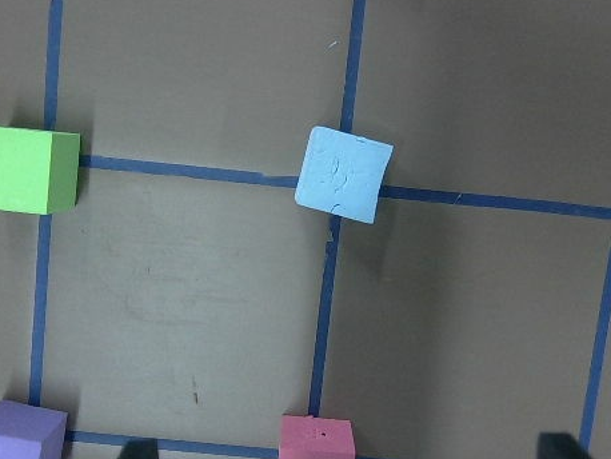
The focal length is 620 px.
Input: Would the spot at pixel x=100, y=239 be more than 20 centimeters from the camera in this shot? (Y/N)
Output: Y
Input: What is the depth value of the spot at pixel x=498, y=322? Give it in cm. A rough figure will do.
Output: It's 54 centimeters away.
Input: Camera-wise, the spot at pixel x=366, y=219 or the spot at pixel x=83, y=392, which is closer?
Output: The spot at pixel x=366, y=219 is nearer.
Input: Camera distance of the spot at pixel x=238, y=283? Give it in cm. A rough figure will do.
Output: 53 centimeters, roughly.
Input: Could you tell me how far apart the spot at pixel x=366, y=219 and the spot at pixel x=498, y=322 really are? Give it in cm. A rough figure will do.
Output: ~17 centimeters
